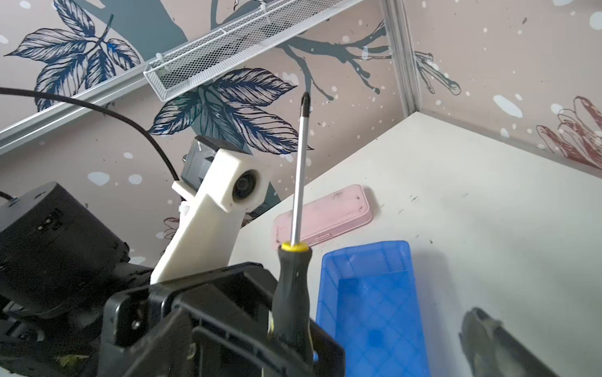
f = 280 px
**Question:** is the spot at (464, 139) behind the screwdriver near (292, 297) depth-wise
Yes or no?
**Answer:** Yes

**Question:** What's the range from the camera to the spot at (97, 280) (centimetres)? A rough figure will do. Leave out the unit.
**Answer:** 19

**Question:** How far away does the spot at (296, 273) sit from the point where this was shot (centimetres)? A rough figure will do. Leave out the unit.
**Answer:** 14

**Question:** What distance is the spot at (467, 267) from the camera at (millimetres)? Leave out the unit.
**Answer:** 388

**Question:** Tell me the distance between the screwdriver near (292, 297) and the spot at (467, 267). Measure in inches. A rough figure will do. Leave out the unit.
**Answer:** 14

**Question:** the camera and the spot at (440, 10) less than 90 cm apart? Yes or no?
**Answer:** Yes

